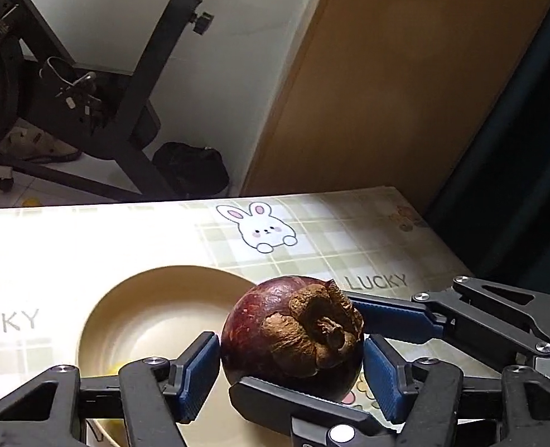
**Could you estimate how far the point at column 312, row 210 is from the camera? Measure in millimeters. Don't use digits.**
Five hundred forty-nine millimetres

**Guess how far the point at column 43, row 125 is from the lens. Measure in millimeters. Don't use digits.**
Nine hundred ninety-two millimetres

**If I'm looking through this camera, how far away is the point at column 33, row 139? Measure in millimeters. Don't use digits.**
One thousand seventy-nine millimetres

**Compute the depth difference, the point at column 545, row 347 minus the point at column 510, row 395. Measure in millimeters. Don't use digits.**
Fifty-three millimetres

